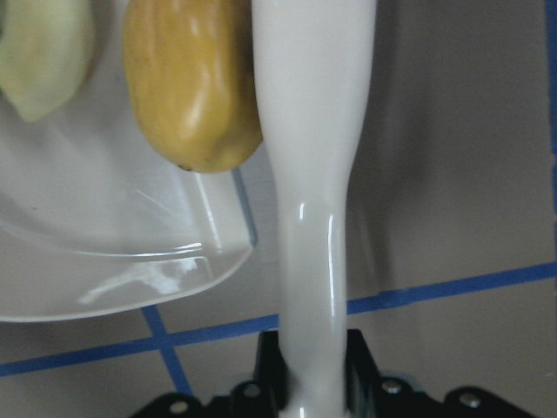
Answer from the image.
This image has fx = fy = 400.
- Let me know the depth of the spot at pixel (307,20).
[a] 4 centimeters
[b] 12 centimeters
[c] 6 centimeters
[d] 22 centimeters
- b
- Which of the spot at pixel (300,348) and the spot at pixel (208,380) is at the greater distance from the camera?
[a] the spot at pixel (208,380)
[b] the spot at pixel (300,348)
- a
- depth from camera for the spot at pixel (44,373)
[a] 38 centimeters
[b] 26 centimeters
- b
- camera to the spot at pixel (363,137) distance pls
[a] 33 centimeters
[b] 20 centimeters
- b
- I'm wondering how far the spot at pixel (300,348) is from the spot at pixel (63,332).
[a] 193 centimeters
[b] 88 centimeters
[c] 40 centimeters
[d] 19 centimeters
- d
- So how far away from us is the spot at pixel (97,209) in this picture?
[a] 32 centimeters
[b] 49 centimeters
[c] 22 centimeters
- c
- Say the depth of the spot at pixel (63,332).
[a] 12 centimeters
[b] 25 centimeters
- b
